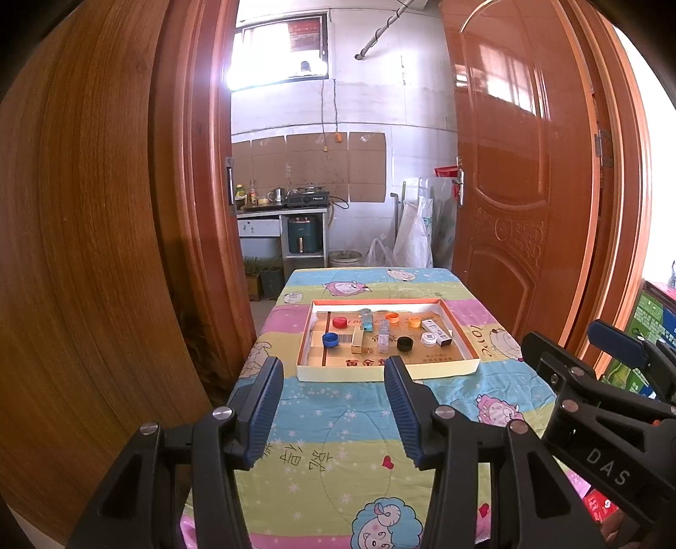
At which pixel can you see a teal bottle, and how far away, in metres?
(367, 319), 0.530 metres

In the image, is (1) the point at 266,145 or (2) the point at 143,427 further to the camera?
(1) the point at 266,145

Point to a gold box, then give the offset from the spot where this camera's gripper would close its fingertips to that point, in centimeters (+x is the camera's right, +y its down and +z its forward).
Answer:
(358, 340), offset (4.0, 4.5, 32.6)

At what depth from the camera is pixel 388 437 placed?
0.956 feet

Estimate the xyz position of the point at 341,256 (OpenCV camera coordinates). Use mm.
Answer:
(49, -336, 2219)

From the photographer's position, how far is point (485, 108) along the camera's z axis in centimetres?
72.5

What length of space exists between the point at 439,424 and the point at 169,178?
1.178ft

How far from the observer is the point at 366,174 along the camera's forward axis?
2128 mm

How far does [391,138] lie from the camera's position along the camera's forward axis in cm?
198.6

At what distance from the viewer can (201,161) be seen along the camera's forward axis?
289mm

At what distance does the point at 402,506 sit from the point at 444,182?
2146 mm

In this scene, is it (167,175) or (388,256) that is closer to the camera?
(167,175)

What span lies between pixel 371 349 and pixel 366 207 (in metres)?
1.995

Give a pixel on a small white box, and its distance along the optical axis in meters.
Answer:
(437,332), 0.474 meters

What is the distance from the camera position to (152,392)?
0.209m

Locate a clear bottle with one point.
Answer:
(383, 340)

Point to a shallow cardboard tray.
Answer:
(460, 338)

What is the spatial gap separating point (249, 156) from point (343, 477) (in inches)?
98.64

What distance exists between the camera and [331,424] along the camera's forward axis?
31.6 cm

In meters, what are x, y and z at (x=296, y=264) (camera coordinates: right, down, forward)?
(-0.318, -0.243, 2.068)

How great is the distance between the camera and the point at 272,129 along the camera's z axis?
1.967 m

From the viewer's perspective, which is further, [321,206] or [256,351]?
[321,206]
